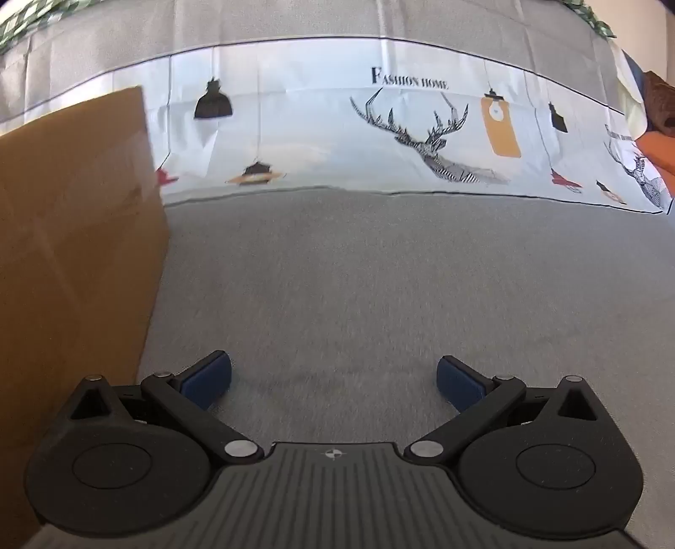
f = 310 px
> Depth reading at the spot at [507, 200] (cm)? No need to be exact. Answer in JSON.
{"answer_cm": 28}
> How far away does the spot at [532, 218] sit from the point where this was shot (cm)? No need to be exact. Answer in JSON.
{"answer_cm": 26}
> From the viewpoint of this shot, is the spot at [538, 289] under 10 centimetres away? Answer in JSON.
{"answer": false}
